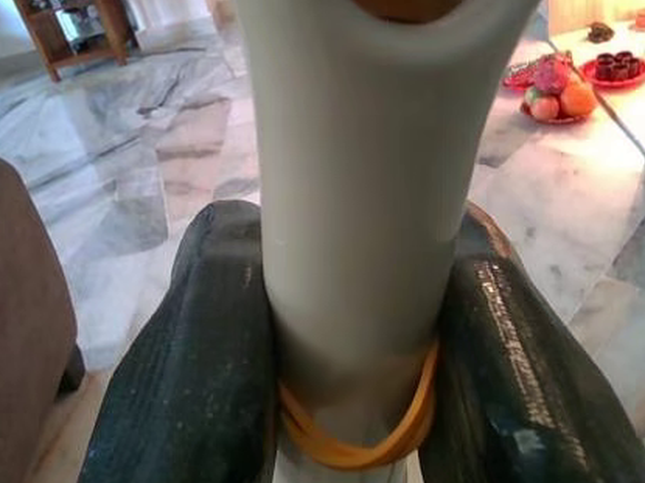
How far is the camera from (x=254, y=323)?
6.6cm

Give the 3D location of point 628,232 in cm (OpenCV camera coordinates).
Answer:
(55.5, -1.9, 117.4)

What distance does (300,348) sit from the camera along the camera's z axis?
0.233ft

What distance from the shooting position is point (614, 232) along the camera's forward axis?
118.2 cm

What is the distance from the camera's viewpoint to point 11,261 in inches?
35.71

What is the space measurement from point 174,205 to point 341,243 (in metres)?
1.57

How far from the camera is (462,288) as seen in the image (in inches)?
2.76

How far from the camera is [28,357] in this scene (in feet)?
3.06

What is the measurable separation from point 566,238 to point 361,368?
121.3cm

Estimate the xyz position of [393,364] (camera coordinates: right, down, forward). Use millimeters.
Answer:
(8, 13, 72)

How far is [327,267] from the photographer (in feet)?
0.21

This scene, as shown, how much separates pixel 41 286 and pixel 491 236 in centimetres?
101.9

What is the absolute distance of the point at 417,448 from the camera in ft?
0.26

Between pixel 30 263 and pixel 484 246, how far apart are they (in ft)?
3.27
